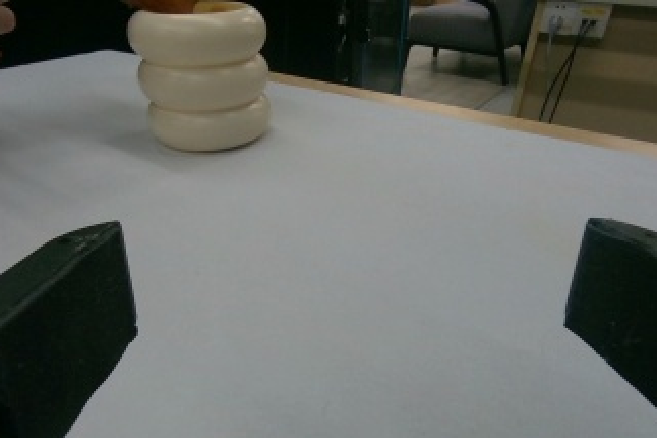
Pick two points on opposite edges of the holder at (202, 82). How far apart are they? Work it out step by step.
Real size ≈ 9.8 cm
Edges: (141, 87), (267, 66)
Apparent size = sqrt((267 - 141)^2 + (87 - 66)^2) = 128 px
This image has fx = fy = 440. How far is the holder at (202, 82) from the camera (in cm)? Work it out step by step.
Depth = focal length * real size / apparent size = 440 * 9.8 / 128 = 33.7 cm
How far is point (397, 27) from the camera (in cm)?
189.5
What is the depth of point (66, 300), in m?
0.067
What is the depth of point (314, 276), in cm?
22.8
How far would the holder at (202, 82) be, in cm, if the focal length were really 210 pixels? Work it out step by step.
Depth = focal length * real size / apparent size = 210 * 9.8 / 128 = 16.1 cm
